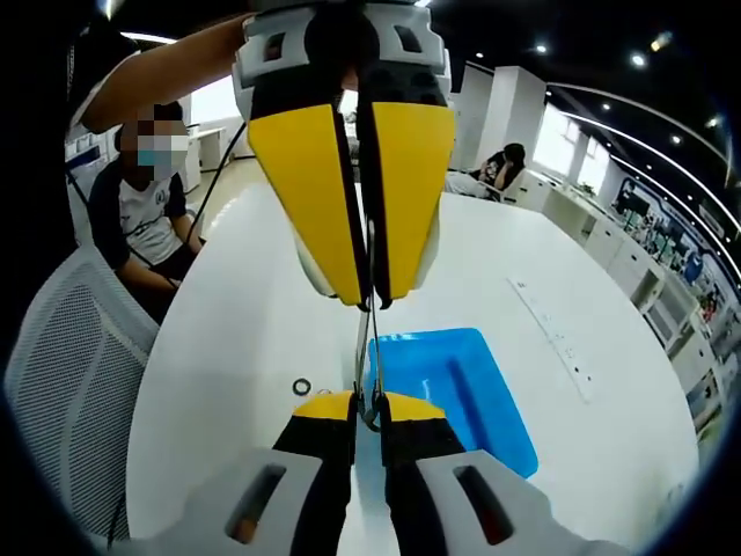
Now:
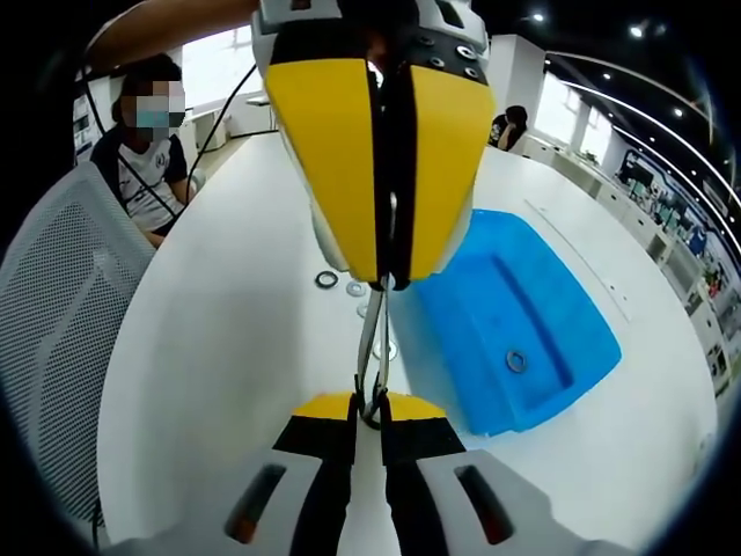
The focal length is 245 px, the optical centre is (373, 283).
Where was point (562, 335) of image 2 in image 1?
[496, 439]
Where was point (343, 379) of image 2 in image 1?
hidden
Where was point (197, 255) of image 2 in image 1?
[197, 344]
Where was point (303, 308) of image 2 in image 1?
[285, 411]
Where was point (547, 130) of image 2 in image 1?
[545, 162]
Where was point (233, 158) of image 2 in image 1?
[228, 216]
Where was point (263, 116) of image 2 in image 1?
hidden
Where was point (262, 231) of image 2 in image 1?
[251, 327]
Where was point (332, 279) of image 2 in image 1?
[308, 386]
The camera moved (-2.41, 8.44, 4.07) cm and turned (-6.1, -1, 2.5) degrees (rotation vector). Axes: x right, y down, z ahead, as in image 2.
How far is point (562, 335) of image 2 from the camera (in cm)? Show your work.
Same point in image 1: (496, 439)
Lens distortion: too large to triangulate
Depth ≈ 15.3 cm
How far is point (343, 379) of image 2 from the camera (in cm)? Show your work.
Same point in image 1: hidden, so can't triangulate
Depth ≈ 13.7 cm
